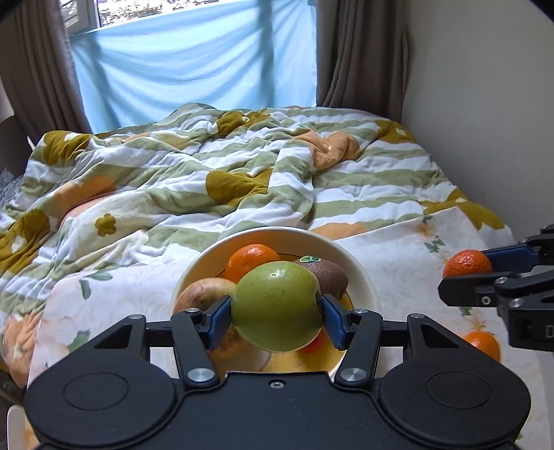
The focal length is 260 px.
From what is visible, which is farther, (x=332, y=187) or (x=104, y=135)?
(x=104, y=135)

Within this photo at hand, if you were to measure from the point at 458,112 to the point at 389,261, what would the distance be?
843 millimetres

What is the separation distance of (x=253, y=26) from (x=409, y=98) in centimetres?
82.7

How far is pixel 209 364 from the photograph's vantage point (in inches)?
2.59

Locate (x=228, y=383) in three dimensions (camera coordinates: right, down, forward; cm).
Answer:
(-1.3, 3.6, 5.8)

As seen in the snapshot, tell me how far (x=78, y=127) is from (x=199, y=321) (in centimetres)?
145.7

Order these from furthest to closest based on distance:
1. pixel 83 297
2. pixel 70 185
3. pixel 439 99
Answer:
pixel 439 99 > pixel 70 185 > pixel 83 297

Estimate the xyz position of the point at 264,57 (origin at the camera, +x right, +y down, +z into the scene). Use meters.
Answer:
(-0.066, -0.930, 1.059)

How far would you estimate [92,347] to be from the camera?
0.064 m

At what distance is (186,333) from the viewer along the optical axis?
8.4cm

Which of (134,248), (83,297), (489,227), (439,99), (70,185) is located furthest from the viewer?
(439,99)

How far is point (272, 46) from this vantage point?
1019 mm

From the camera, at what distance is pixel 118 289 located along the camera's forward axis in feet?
0.890

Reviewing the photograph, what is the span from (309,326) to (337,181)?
2.104ft

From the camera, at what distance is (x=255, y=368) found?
210 mm

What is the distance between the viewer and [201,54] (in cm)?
99.1

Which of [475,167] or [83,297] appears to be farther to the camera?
[475,167]

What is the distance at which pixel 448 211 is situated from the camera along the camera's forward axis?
329 millimetres

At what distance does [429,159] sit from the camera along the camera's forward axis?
28.45 inches

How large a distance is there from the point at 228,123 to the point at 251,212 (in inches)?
22.70

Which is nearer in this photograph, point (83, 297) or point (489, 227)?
point (83, 297)

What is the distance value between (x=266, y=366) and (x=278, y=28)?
4.507 ft

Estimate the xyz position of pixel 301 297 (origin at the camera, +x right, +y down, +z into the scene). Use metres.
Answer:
(0.012, 0.027, 0.123)
